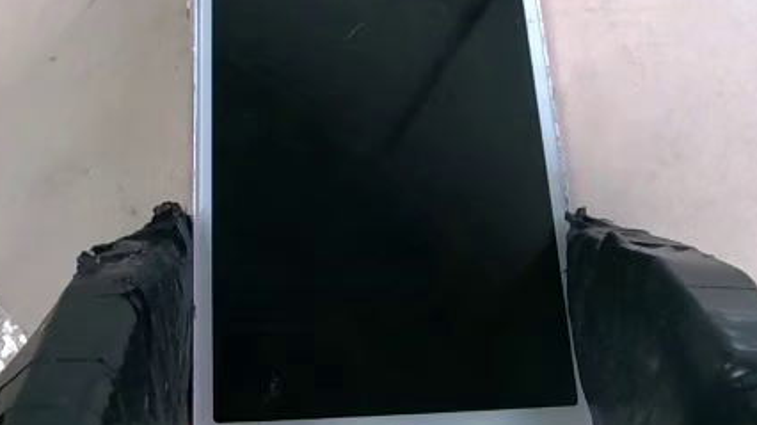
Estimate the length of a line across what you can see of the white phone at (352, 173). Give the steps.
Actual size ≈ 5.3 cm
Edge pixels: (194, 173), (562, 173)
Size in the image = 562 − 194 = 368 px
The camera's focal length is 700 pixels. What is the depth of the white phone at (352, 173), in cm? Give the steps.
Depth = focal length × actual size ÷ size in the image = 700 × 5.3 ÷ 368 = 10.1 cm
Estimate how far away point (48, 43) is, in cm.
11.9
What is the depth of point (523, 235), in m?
0.099
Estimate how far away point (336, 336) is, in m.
0.094
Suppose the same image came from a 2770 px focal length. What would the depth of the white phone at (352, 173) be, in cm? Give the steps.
Depth = focal length × actual size ÷ size in the image = 2770 × 5.3 ÷ 368 = 39.9 cm
